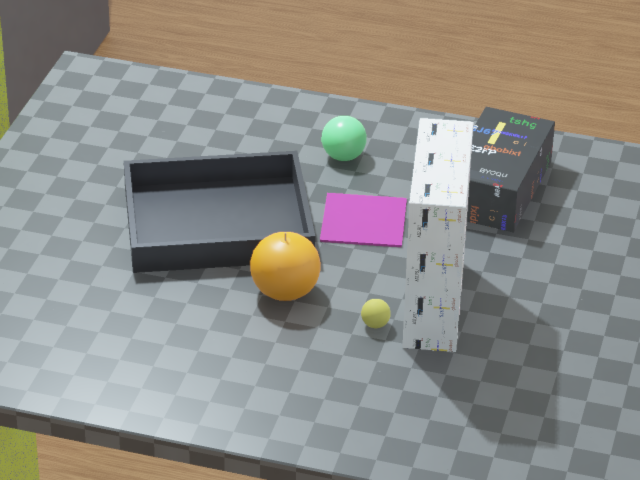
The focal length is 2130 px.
So how far away from us is the box at x=506, y=166 in this picture?
=> The camera is 8.4 ft from the box at x=506, y=166.
does the ball at x=375, y=313 sit further than 4 ft away from the lens
=> Yes
Please tell me the depth of point x=138, y=219 as seen from the camera.
=> It's 8.4 ft away.
Along the viewing direction, how far away is the tray at x=212, y=208?
=> Maybe 8.5 ft.
Distance, the tray at x=212, y=208 to the box at x=506, y=166?
=> Somewhere around 1.2 ft.
